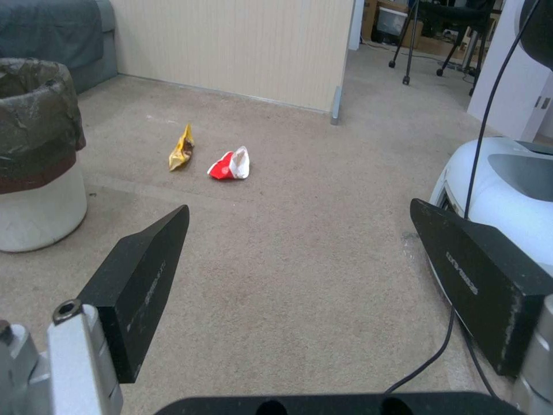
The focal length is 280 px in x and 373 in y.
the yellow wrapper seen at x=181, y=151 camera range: 38.5 inches
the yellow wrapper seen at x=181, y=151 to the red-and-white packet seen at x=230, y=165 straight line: 7.7 inches
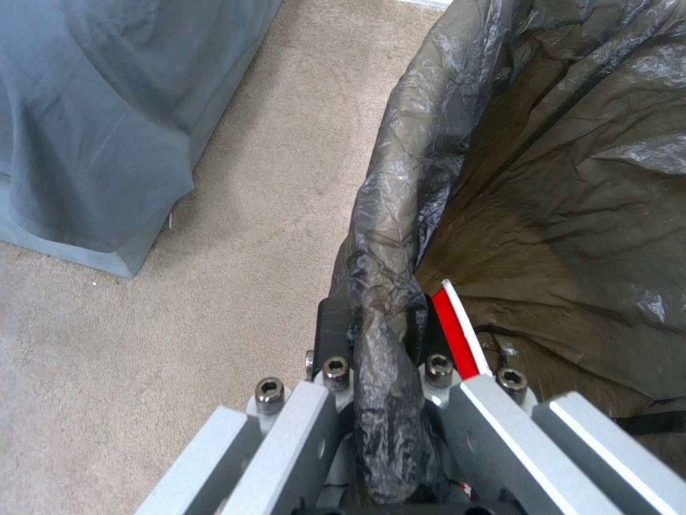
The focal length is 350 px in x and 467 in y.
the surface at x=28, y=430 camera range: 18.2 inches
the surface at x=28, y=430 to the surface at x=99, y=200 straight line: 10.7 inches
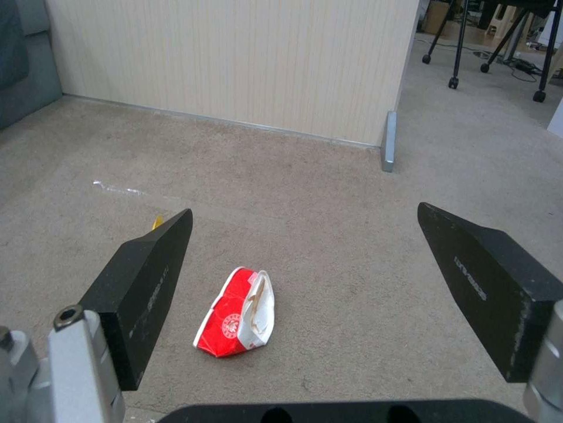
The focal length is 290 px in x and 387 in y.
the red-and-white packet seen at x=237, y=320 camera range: 19.3 inches
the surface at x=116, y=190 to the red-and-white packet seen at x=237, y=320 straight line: 18.6 inches
